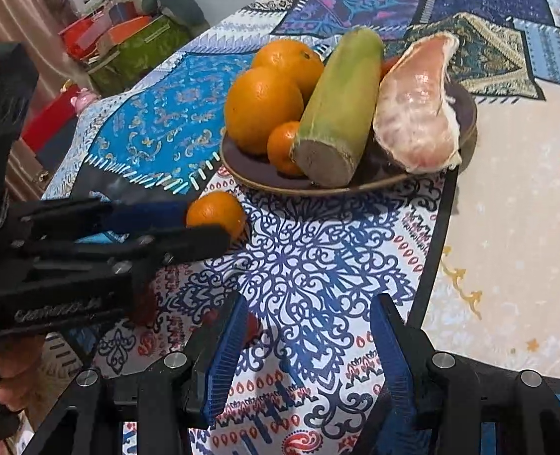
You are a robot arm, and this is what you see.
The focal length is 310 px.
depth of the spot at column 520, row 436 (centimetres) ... 4.0
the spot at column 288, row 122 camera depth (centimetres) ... 18.3
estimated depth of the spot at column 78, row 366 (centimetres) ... 16.5
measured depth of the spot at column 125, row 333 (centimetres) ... 17.3
